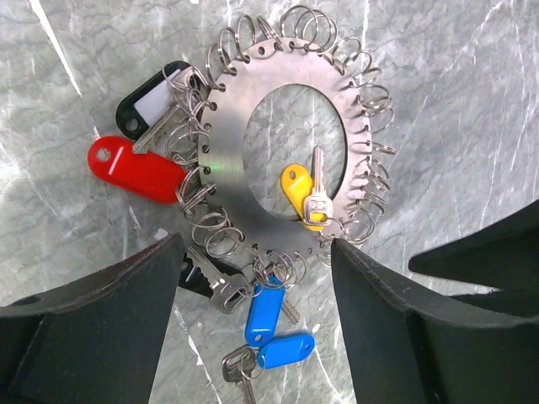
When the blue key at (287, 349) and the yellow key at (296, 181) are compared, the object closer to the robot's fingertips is the yellow key.
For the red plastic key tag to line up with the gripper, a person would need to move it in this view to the right.
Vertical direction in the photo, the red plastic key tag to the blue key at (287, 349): down.
